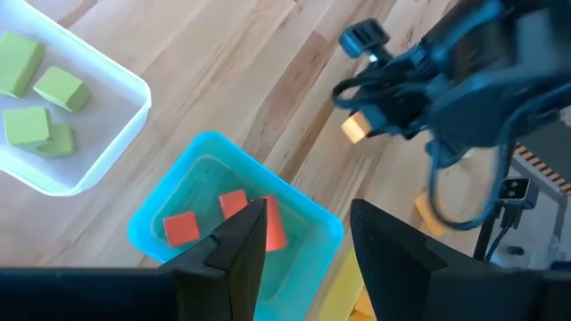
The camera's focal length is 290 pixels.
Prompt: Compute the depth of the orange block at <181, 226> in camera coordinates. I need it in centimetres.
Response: around 29.5 centimetres

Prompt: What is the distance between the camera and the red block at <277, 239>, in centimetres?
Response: around 32.8 centimetres

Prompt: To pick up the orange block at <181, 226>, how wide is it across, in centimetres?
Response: around 3.0 centimetres

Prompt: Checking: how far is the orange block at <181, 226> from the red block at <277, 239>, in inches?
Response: around 4.1 inches

